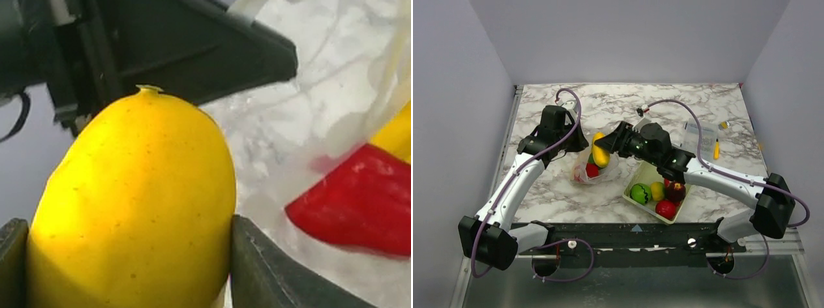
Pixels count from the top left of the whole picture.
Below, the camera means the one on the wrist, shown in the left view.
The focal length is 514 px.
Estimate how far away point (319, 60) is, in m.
0.488
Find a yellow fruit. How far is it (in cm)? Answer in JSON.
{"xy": [127, 304], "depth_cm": 11.8}
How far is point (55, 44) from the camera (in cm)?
19.6
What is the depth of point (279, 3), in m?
0.564
